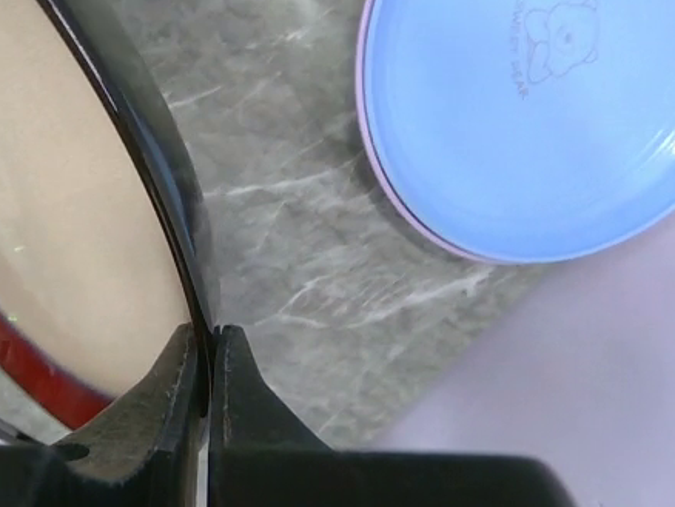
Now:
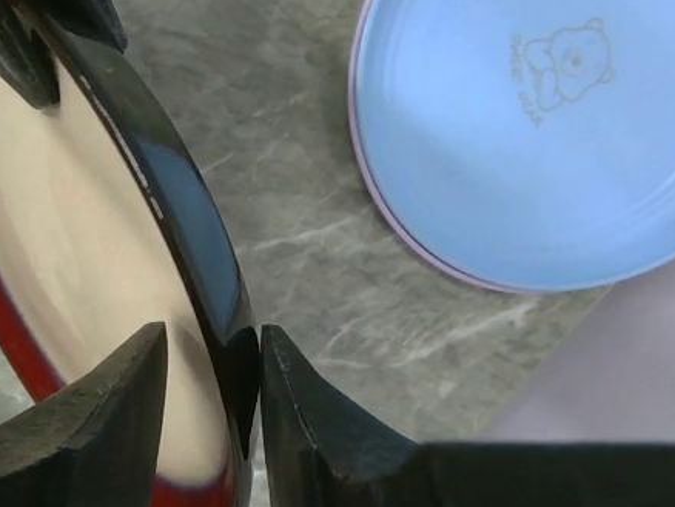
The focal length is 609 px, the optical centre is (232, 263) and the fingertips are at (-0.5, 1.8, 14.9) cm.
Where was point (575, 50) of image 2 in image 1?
[569, 26]
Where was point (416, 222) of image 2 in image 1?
[402, 181]
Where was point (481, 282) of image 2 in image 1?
[449, 246]
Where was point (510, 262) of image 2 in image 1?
[480, 231]
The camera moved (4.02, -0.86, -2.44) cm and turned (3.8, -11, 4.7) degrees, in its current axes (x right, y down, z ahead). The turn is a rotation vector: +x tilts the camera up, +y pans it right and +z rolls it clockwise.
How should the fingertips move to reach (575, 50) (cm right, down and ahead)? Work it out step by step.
Match in image 1: (569, 26)
Lens distortion: small
Corrected for the turn = (569, 26) rotated by (-3.8, 11, -4.7) degrees = (707, 9)
Shift in x = 707 - 575 = 132 px
Pixels from centre = 707 - 232 = 475 px
Depth = (focal length × move right - pixels from centre × move ahead) / shift = (609 × 4.02 - 475 × (-2.44)) / 132 = (2448.18 - (-1159)) / 132 = 3607.18 / 132 = 27.3 cm
Right of the camera ≈ 15.6 cm
Down from the camera ≈ -9.7 cm
Offset = (right, down, depth) - fingertips = (15.6, -9.7, 27.3) - (-0.5, 1.8, 14.9) = (16.1, -11.5, 12.4) cm
Would the fingertips close on that exact spot? no
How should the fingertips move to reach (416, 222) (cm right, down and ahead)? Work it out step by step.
Match in image 1: (402, 181)
Lens distortion: small
Corrected for the turn = (402, 181) rotated by (-3.8, 11, -4.7) degrees = (528, 198)
Shift in x = 528 - 416 = 112 px
Pixels from centre = 528 - 232 = 296 px
Depth = (focal length × move right - pixels from centre × move ahead) / shift = (609 × 4.02 - 296 × (-2.44)) / 112 = (2448.18 - (-722.24)) / 112 = 3170.42 / 112 = 28.3 cm
Right of the camera = (x - centre x) × depth / focal length = (416 - 232) × 28.3 / 609 = 8.6 cm
Down from the camera = (y - centre y) × depth / focal length = (222 - 263) × 28.3 / 609 = -1.9 cm
Offset = (right, down, depth) - fingertips = (8.6, -1.9, 28.3) - (-0.5, 1.8, 14.9) = (9.1, -3.7, 13.4) cm
Would the fingertips close on that exact spot? no
